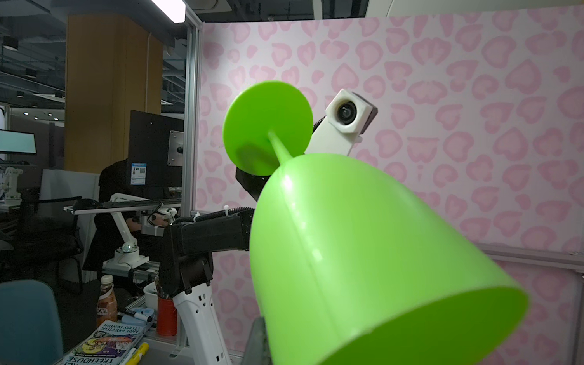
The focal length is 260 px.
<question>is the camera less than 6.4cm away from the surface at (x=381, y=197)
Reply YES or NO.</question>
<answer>NO</answer>
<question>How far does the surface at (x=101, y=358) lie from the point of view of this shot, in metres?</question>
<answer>The depth is 0.664m.</answer>
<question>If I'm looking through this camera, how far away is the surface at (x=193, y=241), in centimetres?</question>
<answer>The surface at (x=193, y=241) sits about 45.6cm away.</answer>
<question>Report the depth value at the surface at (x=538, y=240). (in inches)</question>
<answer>I'd estimate 26.9in.</answer>
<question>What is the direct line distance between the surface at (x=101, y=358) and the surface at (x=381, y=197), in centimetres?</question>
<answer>Roughly 90.5cm.</answer>
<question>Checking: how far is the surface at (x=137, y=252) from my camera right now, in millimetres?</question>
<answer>Its depth is about 1262mm.</answer>
